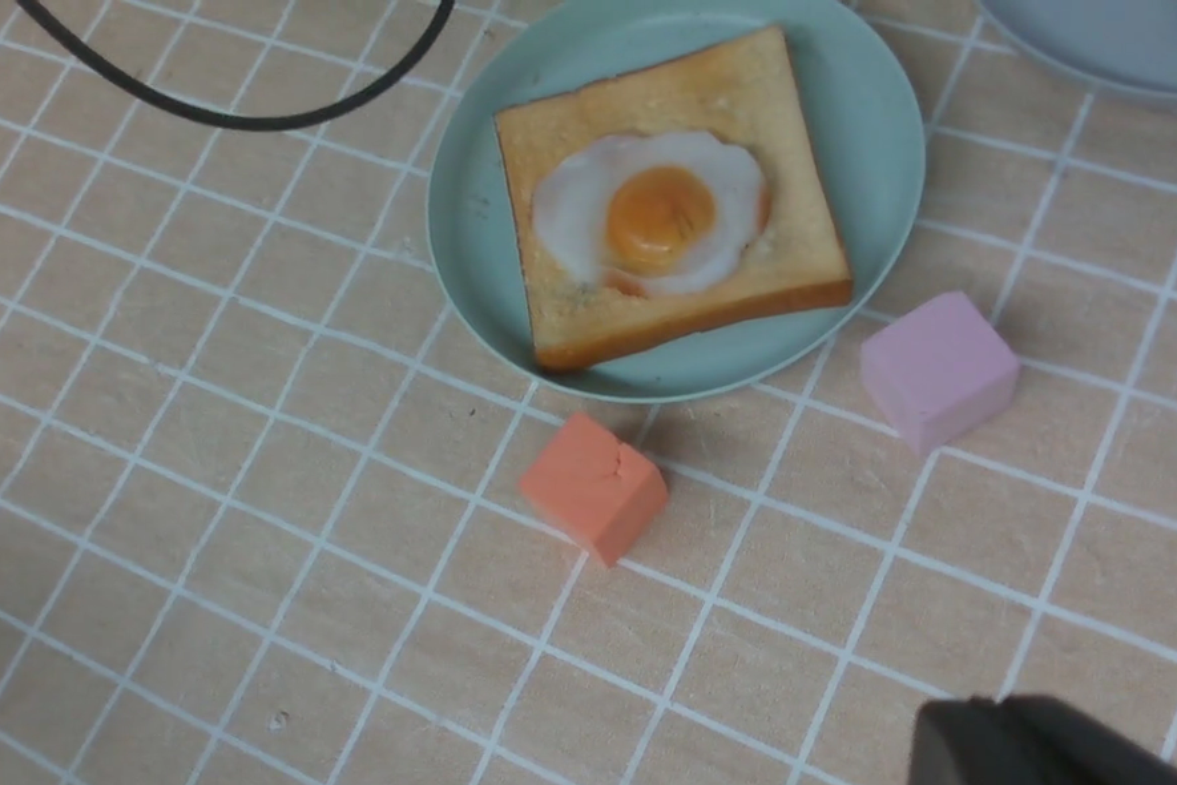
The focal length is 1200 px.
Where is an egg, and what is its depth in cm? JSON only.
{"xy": [653, 201], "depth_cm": 43.9}
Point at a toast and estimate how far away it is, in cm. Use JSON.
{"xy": [725, 91], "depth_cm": 45.6}
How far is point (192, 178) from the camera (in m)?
0.539
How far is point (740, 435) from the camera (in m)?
0.435
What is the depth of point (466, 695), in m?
0.430
